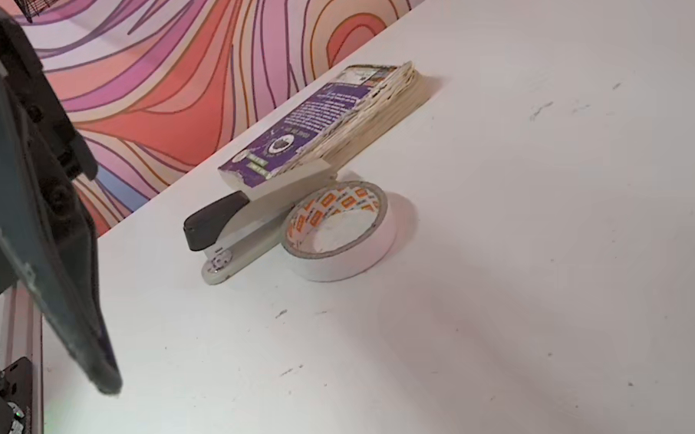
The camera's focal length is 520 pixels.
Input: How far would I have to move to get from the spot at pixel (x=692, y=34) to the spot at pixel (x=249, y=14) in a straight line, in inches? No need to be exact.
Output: About 17 in.
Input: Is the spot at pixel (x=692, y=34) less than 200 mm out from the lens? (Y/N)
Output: N
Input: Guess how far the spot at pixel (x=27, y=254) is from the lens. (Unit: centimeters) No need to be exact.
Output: 10 cm or so.
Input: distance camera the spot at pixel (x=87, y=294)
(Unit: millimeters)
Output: 124 mm.
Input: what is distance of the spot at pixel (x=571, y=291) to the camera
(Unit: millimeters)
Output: About 356 mm from the camera.
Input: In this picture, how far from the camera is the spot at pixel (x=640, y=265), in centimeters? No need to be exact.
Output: Estimated at 36 cm.
